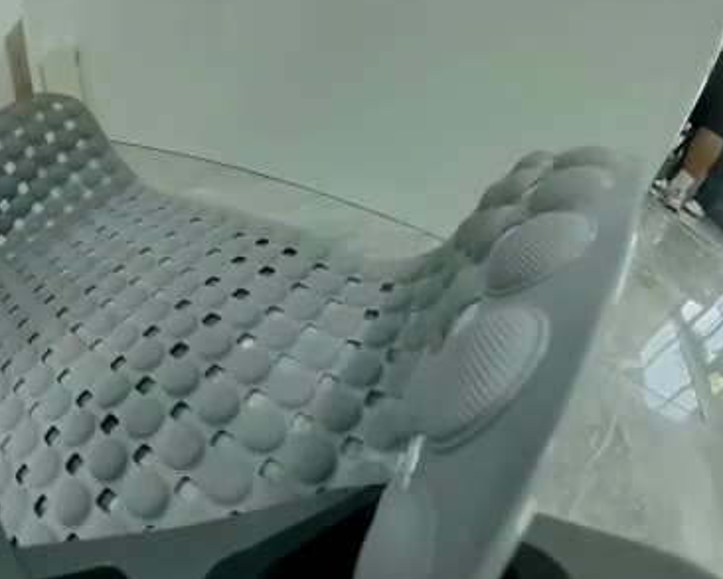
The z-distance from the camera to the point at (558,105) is 17.7 cm.
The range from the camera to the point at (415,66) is 20.9 cm.
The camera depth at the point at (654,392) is 16.5 cm.
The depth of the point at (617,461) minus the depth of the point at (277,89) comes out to -15.4 cm.
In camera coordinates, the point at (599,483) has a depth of 11.3 cm.
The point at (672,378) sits 17.8 cm from the camera.
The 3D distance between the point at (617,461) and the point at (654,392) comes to 9.7 cm.
